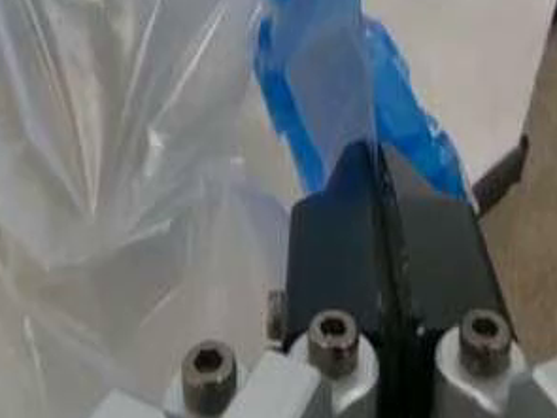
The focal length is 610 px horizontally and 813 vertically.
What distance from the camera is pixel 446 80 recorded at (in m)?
0.564

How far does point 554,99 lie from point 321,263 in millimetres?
878

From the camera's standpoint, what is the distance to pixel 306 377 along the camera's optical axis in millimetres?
81

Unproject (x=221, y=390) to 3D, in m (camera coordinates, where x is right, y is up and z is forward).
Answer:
(-0.008, -0.019, 0.089)

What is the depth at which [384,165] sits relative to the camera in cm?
13.2

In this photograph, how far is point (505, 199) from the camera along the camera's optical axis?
0.791 metres

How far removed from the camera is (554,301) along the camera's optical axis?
71.4 cm

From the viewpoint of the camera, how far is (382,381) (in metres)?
0.098

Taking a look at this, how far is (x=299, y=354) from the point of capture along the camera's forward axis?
0.305 ft

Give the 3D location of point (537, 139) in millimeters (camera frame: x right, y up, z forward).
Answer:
(365, 73, 844)

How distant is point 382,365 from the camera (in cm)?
9.7

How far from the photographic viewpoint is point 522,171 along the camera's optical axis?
2.673 feet

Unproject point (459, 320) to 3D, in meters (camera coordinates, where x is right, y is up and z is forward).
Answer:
(0.028, -0.013, 0.095)

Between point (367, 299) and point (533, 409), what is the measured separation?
0.031 m
